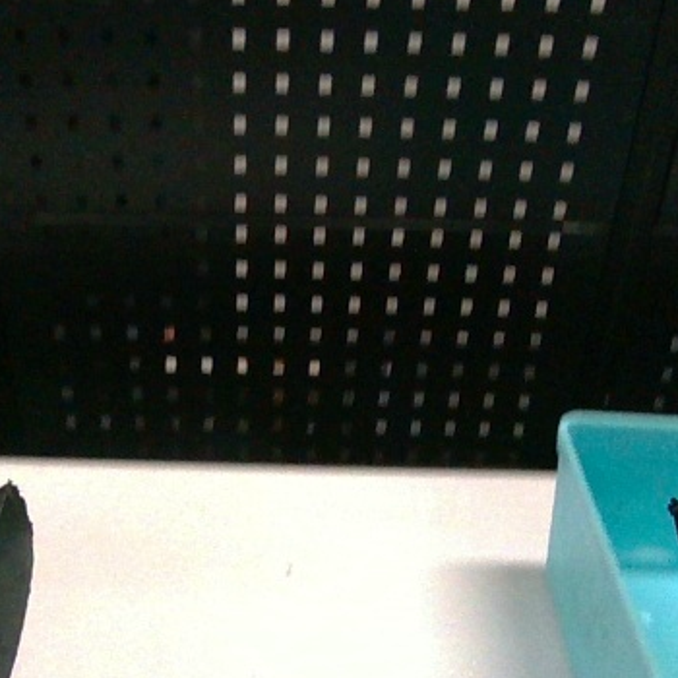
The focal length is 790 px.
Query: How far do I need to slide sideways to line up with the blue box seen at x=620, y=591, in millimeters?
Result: right: 122mm
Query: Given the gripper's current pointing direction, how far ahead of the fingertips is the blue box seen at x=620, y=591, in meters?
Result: about 0.140m
